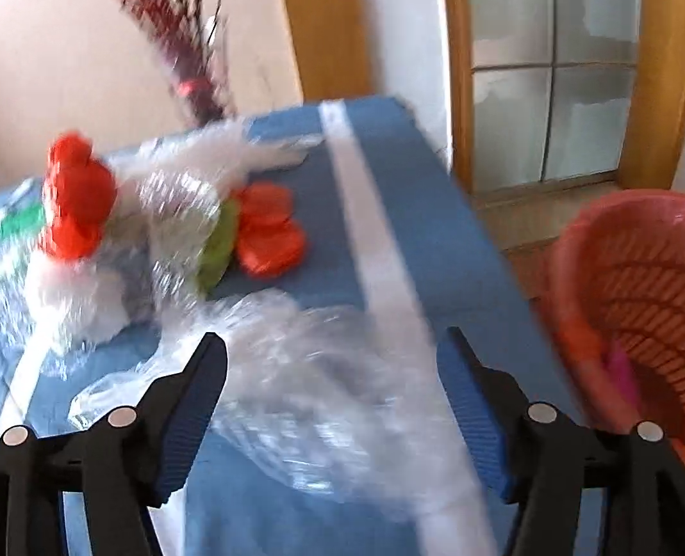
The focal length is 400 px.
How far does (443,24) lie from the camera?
74.5 centimetres

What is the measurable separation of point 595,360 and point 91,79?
105.6cm

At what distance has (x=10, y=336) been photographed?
0.242 metres

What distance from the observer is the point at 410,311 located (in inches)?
8.81

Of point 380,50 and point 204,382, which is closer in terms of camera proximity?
point 204,382

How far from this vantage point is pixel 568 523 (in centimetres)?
4.8

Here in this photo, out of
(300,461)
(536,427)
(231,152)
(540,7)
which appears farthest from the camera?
(540,7)

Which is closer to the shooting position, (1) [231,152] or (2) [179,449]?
(2) [179,449]

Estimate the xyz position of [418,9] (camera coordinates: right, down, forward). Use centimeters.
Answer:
(17.6, -59.3, 72.1)

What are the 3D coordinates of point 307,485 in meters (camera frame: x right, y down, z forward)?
(-0.015, 0.093, 0.159)

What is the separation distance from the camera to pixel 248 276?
0.851 feet

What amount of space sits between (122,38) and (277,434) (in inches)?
36.40

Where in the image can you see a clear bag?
(307, 370)

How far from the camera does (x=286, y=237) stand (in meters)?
0.263

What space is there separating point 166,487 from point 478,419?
6.9 centimetres

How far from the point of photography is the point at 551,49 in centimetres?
105.7

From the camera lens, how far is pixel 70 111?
2.512 ft

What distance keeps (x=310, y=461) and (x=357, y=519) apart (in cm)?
3.4
